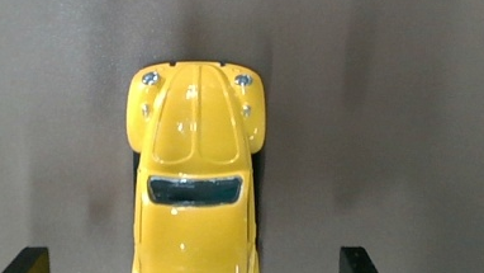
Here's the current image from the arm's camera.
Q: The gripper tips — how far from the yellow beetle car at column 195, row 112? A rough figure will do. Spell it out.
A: Five centimetres
